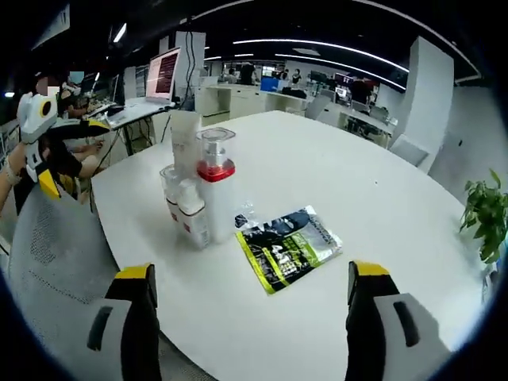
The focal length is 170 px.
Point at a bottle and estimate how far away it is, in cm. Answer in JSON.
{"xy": [191, 204], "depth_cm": 18.6}
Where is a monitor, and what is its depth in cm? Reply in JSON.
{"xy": [163, 65], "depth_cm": 49.0}
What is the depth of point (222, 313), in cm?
16.3
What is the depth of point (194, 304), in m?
0.168
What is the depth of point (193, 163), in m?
0.189
